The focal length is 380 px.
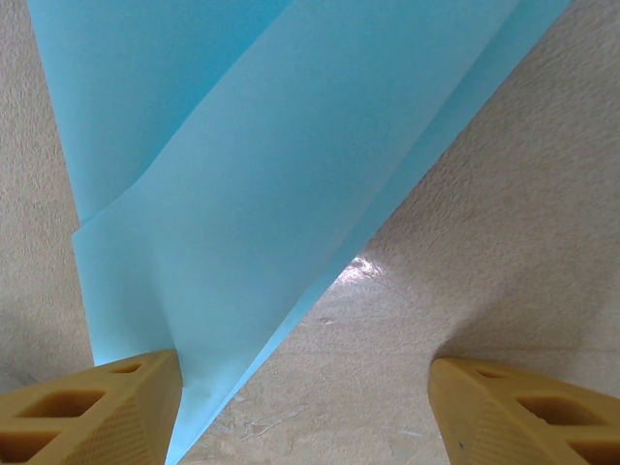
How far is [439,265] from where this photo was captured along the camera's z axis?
0.246ft

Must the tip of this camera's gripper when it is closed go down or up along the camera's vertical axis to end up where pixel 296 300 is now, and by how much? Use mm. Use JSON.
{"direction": "up", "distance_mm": 18}

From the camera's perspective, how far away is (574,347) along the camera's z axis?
7.8 centimetres

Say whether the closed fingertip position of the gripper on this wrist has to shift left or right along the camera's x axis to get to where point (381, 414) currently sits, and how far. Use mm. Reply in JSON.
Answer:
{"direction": "right", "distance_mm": 19}

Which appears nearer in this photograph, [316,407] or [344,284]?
[344,284]

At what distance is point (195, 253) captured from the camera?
8.4cm

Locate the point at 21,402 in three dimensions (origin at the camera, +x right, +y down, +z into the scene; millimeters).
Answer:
(-51, 30, 67)

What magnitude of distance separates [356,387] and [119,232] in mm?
69

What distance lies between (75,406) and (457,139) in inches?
3.39

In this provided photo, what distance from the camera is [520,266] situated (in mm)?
71

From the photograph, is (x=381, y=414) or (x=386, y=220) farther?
(x=381, y=414)

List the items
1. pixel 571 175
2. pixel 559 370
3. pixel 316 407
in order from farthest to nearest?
pixel 316 407
pixel 559 370
pixel 571 175

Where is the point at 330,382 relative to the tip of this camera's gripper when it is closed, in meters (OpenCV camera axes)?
(0.005, 0.006, 0.005)

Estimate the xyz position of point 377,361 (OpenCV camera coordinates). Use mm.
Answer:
(17, 32, 92)

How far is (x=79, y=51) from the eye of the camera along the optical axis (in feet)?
0.22

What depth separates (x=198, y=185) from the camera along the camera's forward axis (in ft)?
0.25

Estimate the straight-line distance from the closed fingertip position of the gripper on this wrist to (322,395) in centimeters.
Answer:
1.4

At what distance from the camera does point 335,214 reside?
0.07 m

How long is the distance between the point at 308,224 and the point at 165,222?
0.03 meters

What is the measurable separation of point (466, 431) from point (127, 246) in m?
0.08

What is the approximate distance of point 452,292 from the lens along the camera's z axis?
77 mm

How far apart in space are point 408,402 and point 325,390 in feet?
0.07

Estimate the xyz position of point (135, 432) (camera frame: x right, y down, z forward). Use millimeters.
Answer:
(-33, 39, 72)

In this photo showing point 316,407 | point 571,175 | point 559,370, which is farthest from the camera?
point 316,407

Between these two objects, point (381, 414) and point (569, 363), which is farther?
point (381, 414)

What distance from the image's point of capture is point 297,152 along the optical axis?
0.07m

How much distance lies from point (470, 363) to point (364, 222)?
4.1 centimetres
